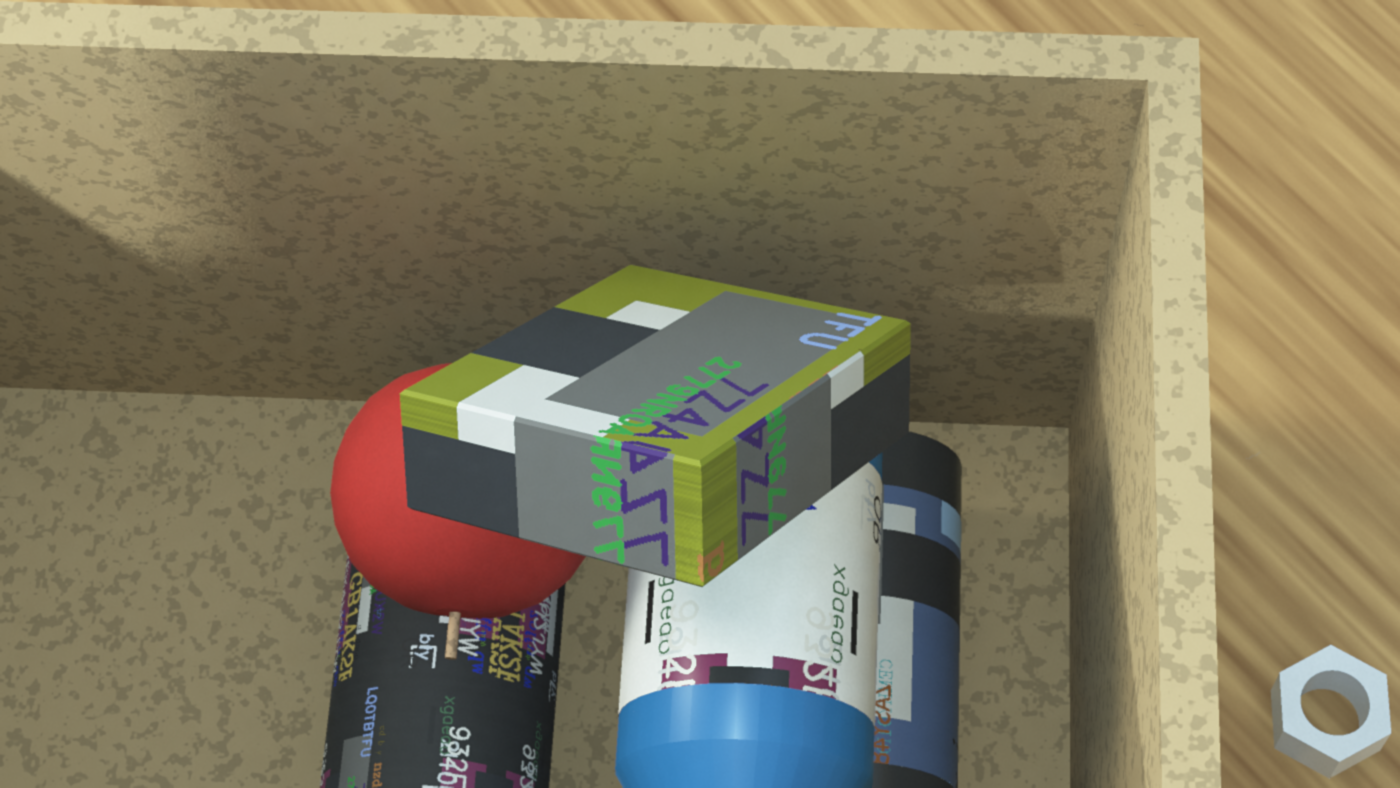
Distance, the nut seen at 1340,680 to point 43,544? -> About 32.7 cm
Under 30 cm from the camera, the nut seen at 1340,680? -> No
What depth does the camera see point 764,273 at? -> About 63.0 cm
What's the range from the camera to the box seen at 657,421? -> About 52.0 cm
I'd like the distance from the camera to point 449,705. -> About 61.3 cm
